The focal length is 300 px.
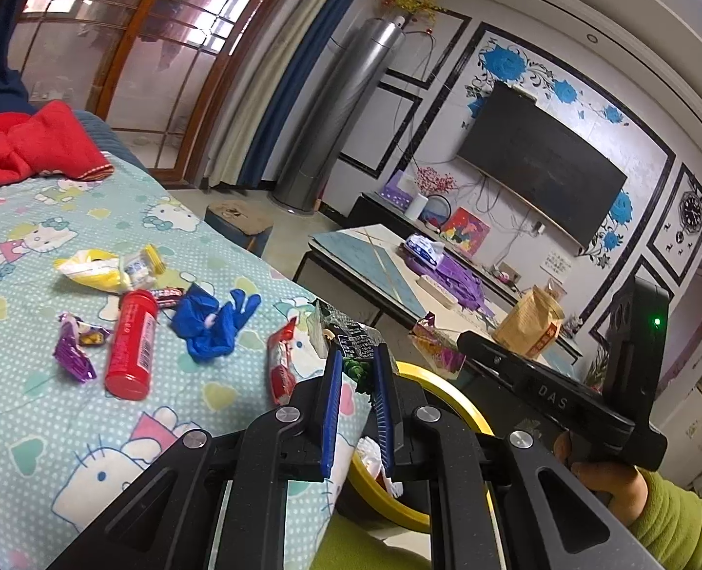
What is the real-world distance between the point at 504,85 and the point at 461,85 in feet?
1.19

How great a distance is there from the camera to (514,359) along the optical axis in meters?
0.18

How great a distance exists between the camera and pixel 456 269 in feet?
4.07

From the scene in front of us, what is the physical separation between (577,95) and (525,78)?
1.540 feet

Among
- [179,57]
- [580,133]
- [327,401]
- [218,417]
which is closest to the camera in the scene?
[327,401]

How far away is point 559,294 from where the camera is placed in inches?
76.70

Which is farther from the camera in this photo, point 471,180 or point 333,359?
point 471,180

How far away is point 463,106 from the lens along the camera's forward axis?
6.485 ft

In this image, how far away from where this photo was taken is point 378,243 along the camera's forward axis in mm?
1242

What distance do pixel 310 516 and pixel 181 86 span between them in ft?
7.19

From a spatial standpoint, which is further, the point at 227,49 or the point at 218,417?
the point at 227,49

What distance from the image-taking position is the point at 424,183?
7.215ft

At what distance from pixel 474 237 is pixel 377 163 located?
997 mm

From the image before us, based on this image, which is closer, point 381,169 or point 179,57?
point 179,57

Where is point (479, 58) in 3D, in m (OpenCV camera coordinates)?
(1.058, -1.884, 1.794)

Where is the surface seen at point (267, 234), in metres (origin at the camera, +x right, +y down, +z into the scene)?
(-0.398, -0.244, 1.389)

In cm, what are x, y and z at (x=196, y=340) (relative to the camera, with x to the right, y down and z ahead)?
(-13.2, 4.7, 23.0)

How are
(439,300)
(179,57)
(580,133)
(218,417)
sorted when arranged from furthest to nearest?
(580,133) > (179,57) > (439,300) > (218,417)

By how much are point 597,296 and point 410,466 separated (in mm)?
2604

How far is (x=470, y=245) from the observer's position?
2.17 metres

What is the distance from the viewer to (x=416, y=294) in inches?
38.68

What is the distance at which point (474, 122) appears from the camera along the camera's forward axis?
6.292ft

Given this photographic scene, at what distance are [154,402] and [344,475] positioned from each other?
0.16 metres
